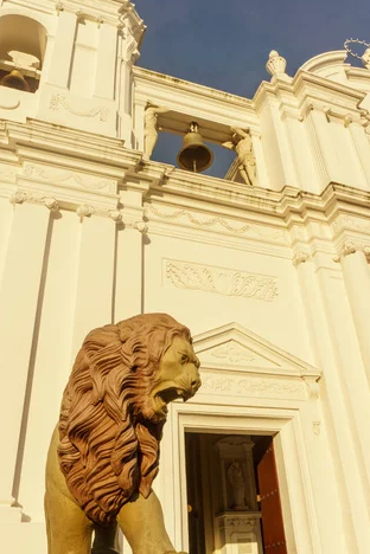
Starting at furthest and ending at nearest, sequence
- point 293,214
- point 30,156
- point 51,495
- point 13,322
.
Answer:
point 293,214
point 30,156
point 13,322
point 51,495

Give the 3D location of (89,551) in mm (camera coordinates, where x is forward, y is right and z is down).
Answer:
(2325, -484, 1390)

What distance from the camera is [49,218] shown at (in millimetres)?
6855

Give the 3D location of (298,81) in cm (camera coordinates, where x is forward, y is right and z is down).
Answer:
(1078, 256, -442)

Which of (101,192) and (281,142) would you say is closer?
(101,192)

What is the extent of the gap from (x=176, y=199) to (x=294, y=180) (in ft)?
8.72

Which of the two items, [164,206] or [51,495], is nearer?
[51,495]

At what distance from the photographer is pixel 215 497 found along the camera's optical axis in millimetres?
9248

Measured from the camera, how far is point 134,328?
2540 mm

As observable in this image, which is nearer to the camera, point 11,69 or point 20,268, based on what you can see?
point 20,268

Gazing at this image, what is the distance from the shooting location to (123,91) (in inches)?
368

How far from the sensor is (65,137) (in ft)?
24.1

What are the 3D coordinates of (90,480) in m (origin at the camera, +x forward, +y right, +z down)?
(2.27, -0.46, 1.00)

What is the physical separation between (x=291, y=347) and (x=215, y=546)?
171 inches

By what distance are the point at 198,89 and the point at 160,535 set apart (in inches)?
403

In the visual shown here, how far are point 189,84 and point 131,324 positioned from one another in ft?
31.0

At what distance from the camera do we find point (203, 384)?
21.7 ft

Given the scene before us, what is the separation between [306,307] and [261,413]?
84.8 inches

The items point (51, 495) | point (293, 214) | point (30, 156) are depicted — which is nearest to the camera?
point (51, 495)

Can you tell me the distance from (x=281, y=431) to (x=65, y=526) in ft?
16.7

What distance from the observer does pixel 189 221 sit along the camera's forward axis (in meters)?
8.27

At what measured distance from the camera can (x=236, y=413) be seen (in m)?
6.58

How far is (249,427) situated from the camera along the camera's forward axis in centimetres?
670
